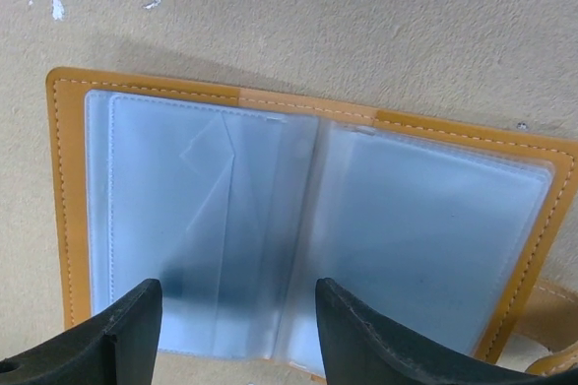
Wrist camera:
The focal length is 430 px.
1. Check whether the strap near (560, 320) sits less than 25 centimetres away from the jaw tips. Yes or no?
yes
